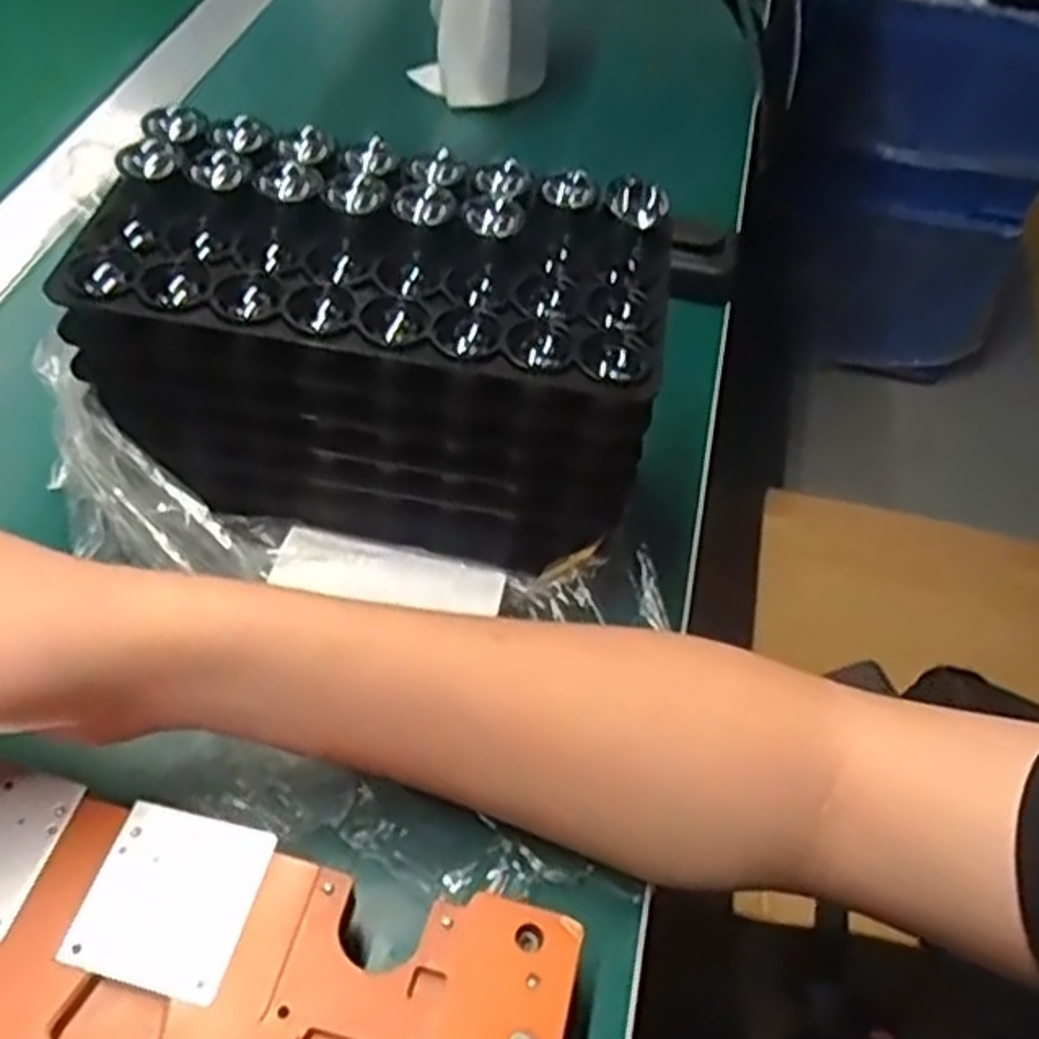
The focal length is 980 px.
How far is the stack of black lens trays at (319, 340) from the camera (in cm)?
35.5
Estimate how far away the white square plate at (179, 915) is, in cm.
28.0
